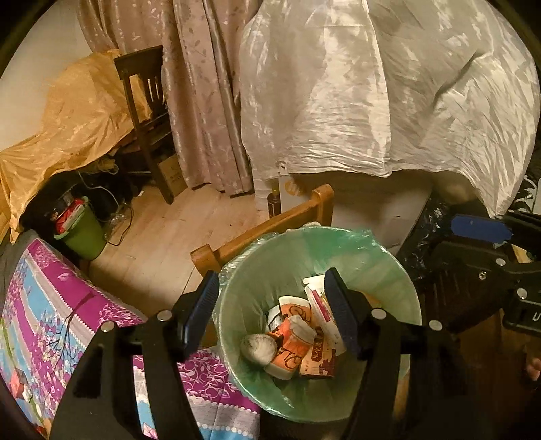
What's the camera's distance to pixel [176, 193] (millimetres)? 1265 mm
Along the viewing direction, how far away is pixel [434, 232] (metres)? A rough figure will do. 0.50 m
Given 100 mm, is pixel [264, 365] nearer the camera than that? Nope
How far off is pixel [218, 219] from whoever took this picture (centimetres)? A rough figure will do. 110 cm
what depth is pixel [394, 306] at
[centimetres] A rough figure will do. 24 cm
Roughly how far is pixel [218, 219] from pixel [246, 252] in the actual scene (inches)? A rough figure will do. 34 in
